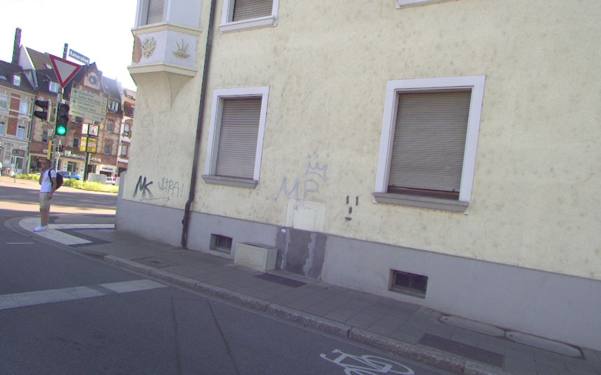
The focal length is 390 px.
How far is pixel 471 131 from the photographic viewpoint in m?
6.26

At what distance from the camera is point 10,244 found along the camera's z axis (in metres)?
7.33

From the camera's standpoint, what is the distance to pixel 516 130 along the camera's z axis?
6024 millimetres

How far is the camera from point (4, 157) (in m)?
50.3

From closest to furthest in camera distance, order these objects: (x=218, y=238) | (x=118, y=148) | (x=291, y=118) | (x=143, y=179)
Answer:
(x=291, y=118) → (x=218, y=238) → (x=143, y=179) → (x=118, y=148)

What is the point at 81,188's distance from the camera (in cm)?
3070

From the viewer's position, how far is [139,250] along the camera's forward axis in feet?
26.3

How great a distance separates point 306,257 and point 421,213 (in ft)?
7.29

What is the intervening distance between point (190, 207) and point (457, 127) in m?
5.73

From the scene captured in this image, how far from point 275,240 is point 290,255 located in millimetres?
440

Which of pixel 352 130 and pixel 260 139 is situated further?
pixel 260 139

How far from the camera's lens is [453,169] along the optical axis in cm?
650

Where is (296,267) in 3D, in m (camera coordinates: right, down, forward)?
(-0.09, 1.48, 7.46)

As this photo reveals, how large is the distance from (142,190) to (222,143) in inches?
105

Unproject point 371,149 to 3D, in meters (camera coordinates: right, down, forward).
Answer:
(1.25, -0.65, 7.02)

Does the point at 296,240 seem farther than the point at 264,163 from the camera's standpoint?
No

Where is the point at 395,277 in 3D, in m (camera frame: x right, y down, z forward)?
(1.62, 1.50, 6.76)

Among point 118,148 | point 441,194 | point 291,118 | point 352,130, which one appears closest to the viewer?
point 441,194

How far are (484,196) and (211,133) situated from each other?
18.7 feet

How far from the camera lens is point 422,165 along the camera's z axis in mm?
6759

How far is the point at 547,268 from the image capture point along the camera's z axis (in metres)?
5.67

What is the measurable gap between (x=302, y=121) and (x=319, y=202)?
1.57 metres

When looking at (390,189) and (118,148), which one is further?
(118,148)
